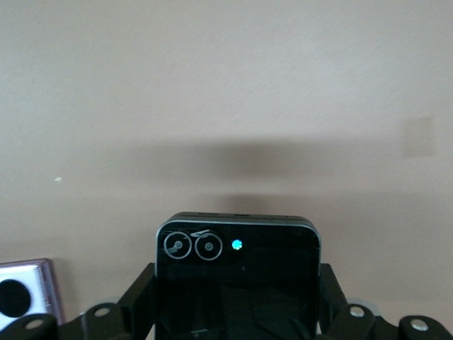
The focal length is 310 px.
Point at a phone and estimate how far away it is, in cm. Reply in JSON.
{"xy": [237, 274], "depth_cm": 13.1}
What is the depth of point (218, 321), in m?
0.132
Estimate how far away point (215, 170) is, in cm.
23.8
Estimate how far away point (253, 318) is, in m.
0.132
